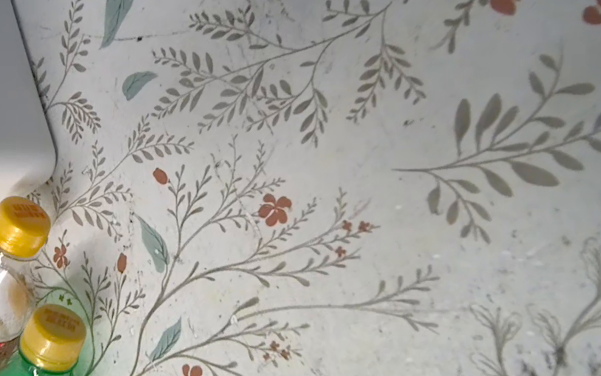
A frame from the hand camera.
Measured from the camera, the surface at column 506, row 343 is nineteen centimetres away.
Measured from the camera, the surface at column 394, row 15 is twenty-one centimetres away.
Measured from the camera, the surface at column 277, row 290 is twenty-two centimetres away.
Measured from the camera, the surface at column 47, row 28 is twenty-seven centimetres away.
Measured from the camera, the surface at column 173, row 285 is twenty-four centimetres away.
Measured from the camera, the surface at column 283, row 165 is twenty-two centimetres away.
